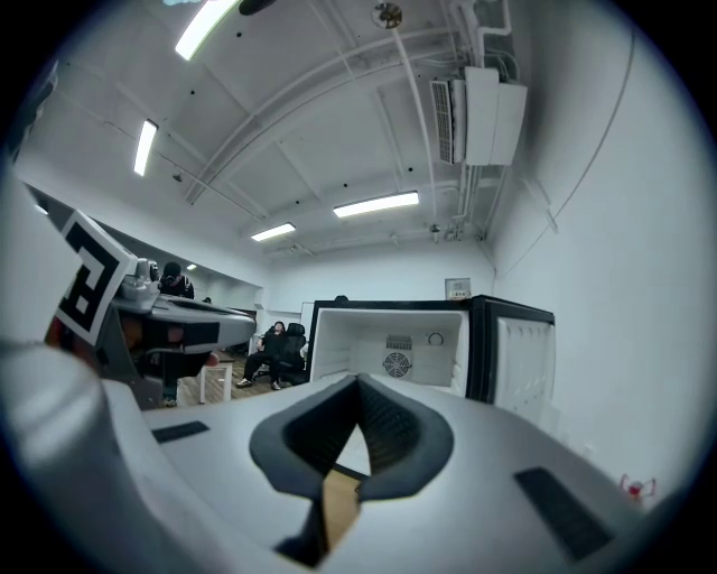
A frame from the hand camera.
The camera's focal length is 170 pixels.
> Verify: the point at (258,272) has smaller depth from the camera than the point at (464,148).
No
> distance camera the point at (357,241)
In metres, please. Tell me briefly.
It's 3.56 m away.
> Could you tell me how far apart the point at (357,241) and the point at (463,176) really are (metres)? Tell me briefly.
Around 2.32 m, point to point.
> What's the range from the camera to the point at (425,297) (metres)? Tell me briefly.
Estimated at 2.97 m.
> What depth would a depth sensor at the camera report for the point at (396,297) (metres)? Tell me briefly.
3.19 m or so.
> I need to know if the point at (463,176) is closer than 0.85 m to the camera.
No
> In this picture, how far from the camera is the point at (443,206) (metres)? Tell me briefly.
I'd estimate 2.47 m.
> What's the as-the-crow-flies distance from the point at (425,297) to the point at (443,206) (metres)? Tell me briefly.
The distance is about 1.60 m.
